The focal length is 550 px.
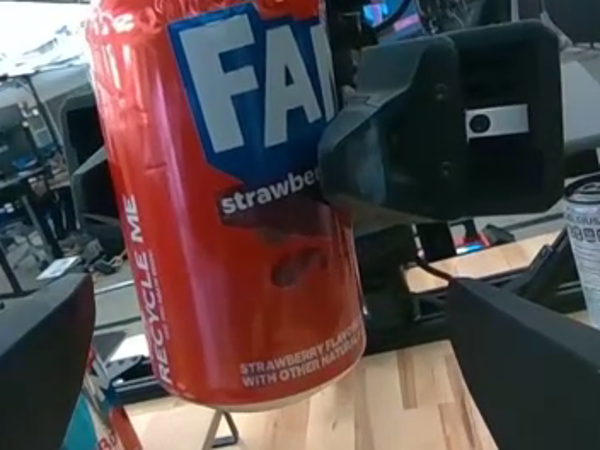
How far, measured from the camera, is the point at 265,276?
13.5 centimetres

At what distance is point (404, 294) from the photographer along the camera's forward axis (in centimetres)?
59.5

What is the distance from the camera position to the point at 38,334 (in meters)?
0.077

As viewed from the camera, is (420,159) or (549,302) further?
(549,302)

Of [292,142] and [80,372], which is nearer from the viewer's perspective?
[80,372]

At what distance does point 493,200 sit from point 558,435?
12.0 cm

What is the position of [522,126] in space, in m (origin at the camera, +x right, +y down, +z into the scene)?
(0.070, -0.032, 0.187)

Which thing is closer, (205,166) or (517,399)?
(517,399)

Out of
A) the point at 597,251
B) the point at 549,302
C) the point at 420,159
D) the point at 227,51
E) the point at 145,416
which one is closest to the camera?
the point at 227,51

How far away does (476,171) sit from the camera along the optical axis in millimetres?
195

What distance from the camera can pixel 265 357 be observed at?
14.0 cm

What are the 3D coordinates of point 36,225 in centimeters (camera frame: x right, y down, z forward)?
(-216.0, 0.9, 426.6)

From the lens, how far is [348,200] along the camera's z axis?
0.457ft

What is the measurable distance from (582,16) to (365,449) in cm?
470.3

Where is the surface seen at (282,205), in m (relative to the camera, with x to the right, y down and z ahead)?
(-0.005, -0.005, 0.133)

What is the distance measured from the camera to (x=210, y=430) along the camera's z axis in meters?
0.486

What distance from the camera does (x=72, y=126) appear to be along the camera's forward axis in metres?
0.223

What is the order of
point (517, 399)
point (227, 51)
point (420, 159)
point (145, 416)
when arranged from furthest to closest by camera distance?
1. point (145, 416)
2. point (420, 159)
3. point (227, 51)
4. point (517, 399)

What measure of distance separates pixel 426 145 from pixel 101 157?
10.0 centimetres

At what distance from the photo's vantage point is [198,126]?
0.410ft

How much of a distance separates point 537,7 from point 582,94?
129.61 inches

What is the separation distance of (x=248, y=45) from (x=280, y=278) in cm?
5.6
